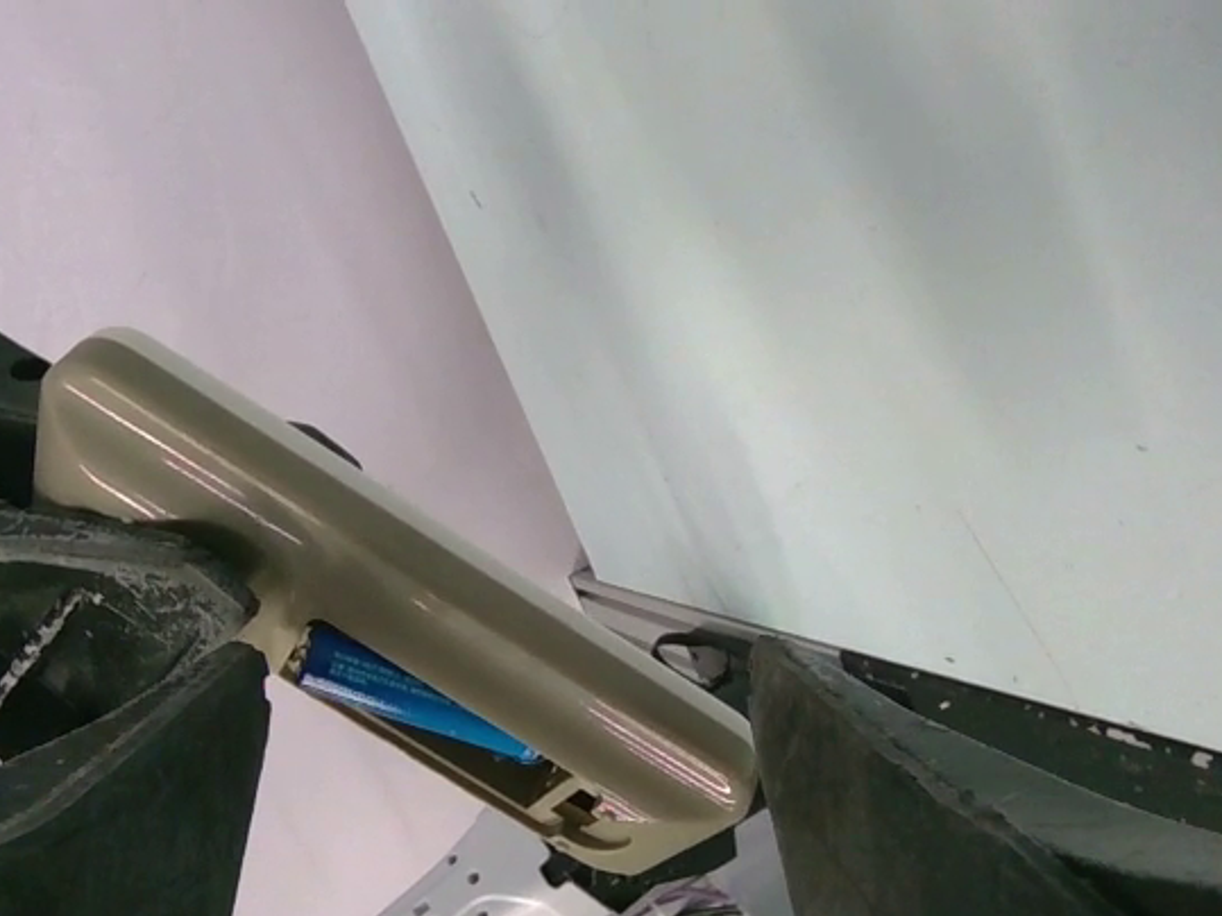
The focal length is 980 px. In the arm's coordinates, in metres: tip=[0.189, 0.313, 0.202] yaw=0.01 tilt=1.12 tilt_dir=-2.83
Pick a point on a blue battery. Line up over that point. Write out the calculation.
Blue battery: at (348, 674)
Going straight down, the gripper lands at: (511, 659)
Error right in the image ≈ -0.012 m
Error up in the image ≈ -0.008 m
Image right, in the arm's axes = (cos(yaw), sin(yaw)) = (cos(0.01), sin(0.01)) = (1.000, 0.010)
Image up, in the arm's axes = (-sin(yaw), cos(yaw)) = (-0.010, 1.000)
Move = error right × image right + error up × image up = -0.012 × (1.000, 0.010) + (-0.008) × (-0.010, 1.000) = (-0.012, -0.008) m
Goal = tip + move = (0.189, 0.313) + (-0.012, -0.008) = (0.177, 0.305) m
Distance to move = √((-0.012)² + (-0.008)²) = 0.014 m
Lined up before moving (within 0.02 m)? 0.014 < 0.02, so yes
